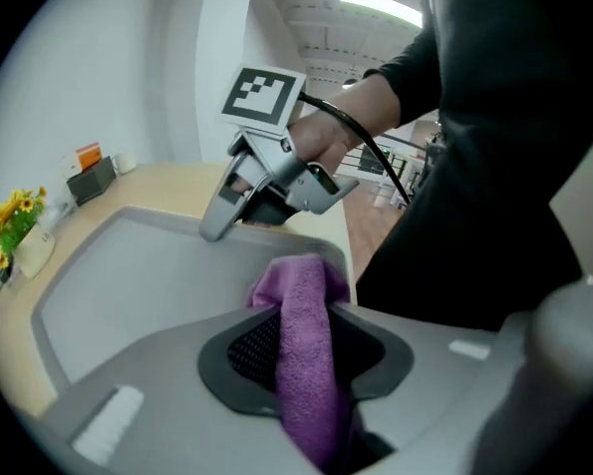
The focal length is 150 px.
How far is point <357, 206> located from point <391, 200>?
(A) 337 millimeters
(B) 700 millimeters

(B)

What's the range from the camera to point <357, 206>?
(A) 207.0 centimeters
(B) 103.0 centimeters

(A)

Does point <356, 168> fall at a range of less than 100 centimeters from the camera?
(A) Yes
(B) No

(B)

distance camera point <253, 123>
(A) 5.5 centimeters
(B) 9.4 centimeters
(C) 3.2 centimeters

(B)

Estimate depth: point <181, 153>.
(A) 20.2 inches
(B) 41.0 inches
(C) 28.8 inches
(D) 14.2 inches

(C)

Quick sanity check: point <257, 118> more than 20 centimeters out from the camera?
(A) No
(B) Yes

(A)

